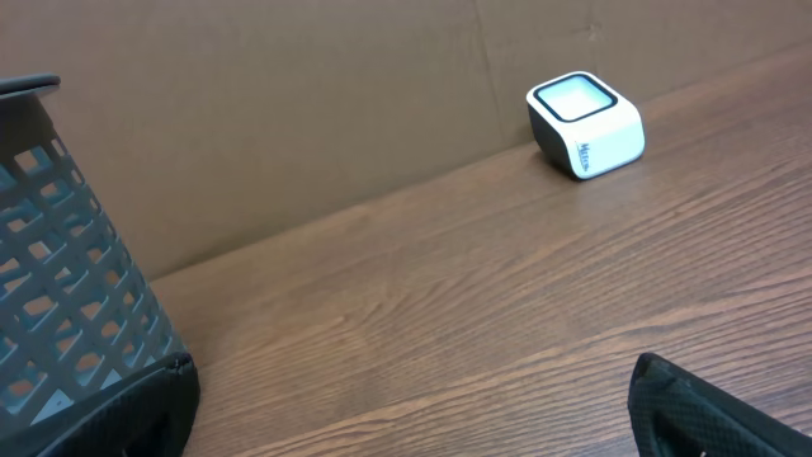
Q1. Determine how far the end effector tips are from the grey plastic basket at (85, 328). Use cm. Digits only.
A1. 26.4

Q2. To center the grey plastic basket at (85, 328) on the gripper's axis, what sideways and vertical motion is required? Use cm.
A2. left 20.5; down 9.8

